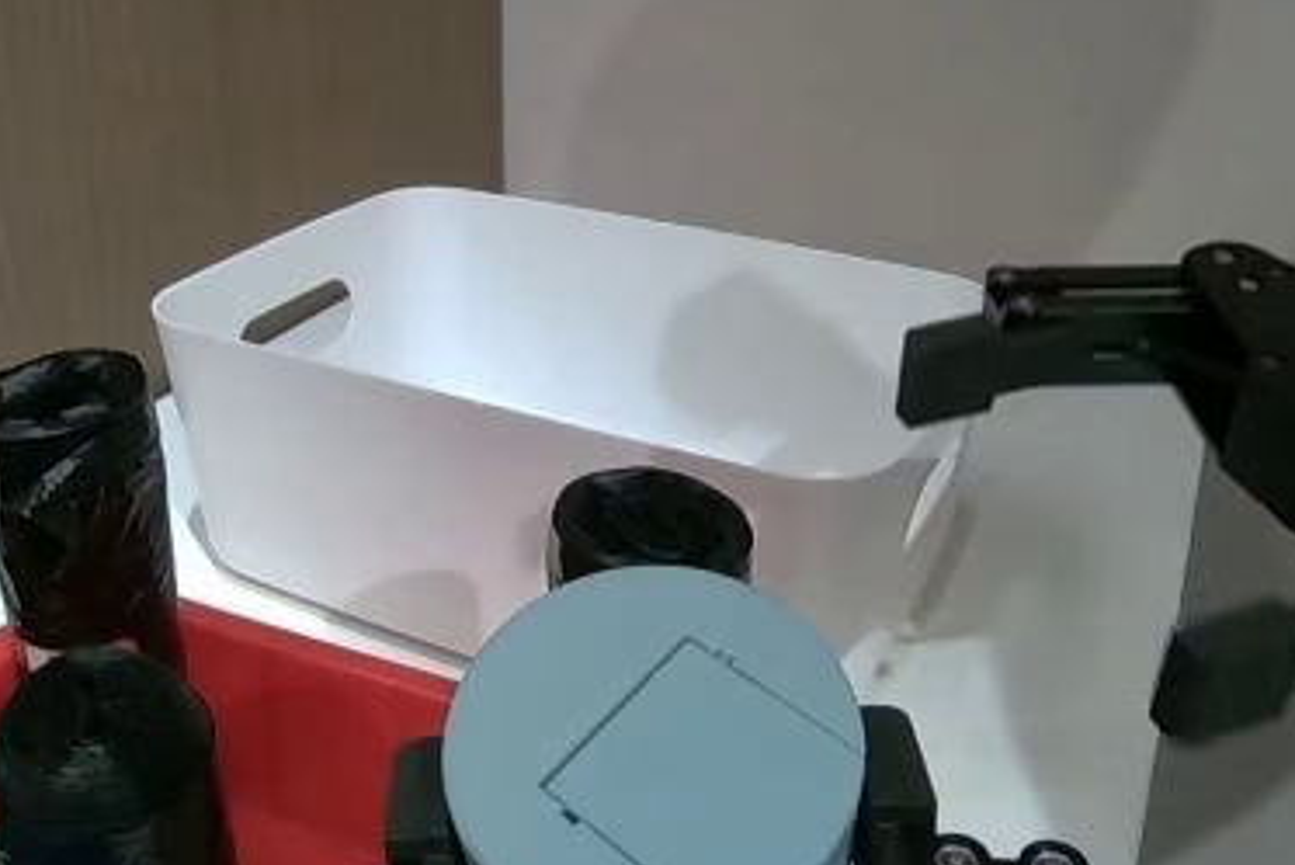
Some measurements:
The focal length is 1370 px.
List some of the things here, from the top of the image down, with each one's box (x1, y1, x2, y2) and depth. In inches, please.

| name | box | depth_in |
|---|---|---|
| white plastic basket | [153, 188, 979, 653] | 18.3 |
| black plastic bag roll | [549, 466, 753, 587] | 11.6 |

